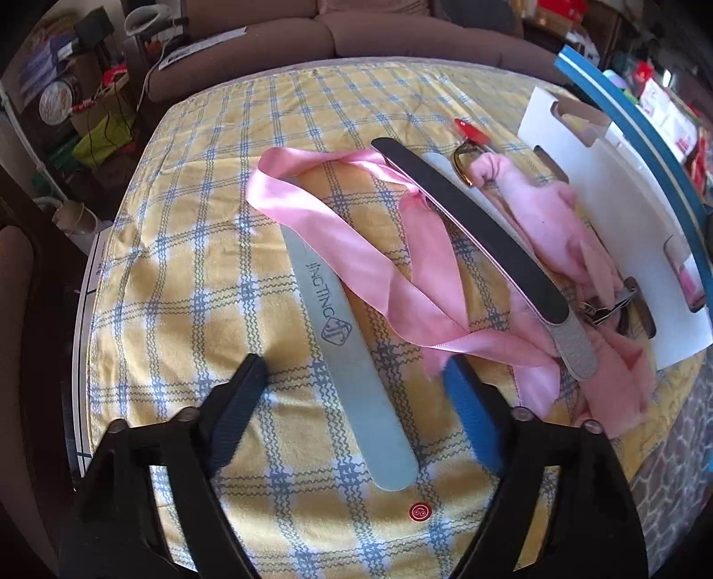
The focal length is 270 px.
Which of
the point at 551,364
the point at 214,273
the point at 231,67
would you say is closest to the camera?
the point at 551,364

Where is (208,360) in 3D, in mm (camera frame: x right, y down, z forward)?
(-68, 35, 113)

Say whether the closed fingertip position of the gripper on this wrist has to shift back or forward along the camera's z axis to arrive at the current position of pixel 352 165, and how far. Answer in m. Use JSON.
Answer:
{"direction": "forward", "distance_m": 0.042}

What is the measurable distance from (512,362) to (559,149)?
7.55 inches

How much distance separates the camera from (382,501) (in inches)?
3.41

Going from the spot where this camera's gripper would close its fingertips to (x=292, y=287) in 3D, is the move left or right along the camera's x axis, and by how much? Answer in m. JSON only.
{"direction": "left", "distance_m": 0.030}

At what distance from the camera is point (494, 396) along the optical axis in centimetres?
8.0

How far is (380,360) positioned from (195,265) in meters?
0.113

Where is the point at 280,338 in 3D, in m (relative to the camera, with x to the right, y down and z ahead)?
(-0.034, 0.023, 0.121)

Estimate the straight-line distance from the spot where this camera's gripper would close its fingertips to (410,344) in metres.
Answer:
0.029

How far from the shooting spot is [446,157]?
0.182m

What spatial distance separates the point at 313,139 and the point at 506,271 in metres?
0.169

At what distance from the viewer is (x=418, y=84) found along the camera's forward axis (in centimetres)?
24.8

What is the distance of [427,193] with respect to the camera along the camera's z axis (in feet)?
0.485

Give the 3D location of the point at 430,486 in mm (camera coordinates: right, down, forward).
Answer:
(32, 83, 90)

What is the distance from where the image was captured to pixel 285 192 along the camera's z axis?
14.0 cm

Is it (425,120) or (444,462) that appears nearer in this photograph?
(444,462)

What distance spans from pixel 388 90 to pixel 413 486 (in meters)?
0.329

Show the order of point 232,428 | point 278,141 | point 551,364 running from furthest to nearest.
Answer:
point 278,141 → point 551,364 → point 232,428

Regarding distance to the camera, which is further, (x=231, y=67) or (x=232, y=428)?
(x=231, y=67)

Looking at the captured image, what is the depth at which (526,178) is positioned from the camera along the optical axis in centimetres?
13.9

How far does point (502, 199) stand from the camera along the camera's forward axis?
15.4cm

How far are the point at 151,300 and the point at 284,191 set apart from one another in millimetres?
98

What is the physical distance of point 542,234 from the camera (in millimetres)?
129

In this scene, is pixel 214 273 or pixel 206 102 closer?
pixel 214 273

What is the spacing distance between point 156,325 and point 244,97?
0.272 metres

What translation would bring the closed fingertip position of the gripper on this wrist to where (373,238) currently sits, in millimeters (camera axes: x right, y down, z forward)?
(10, -60, 14)
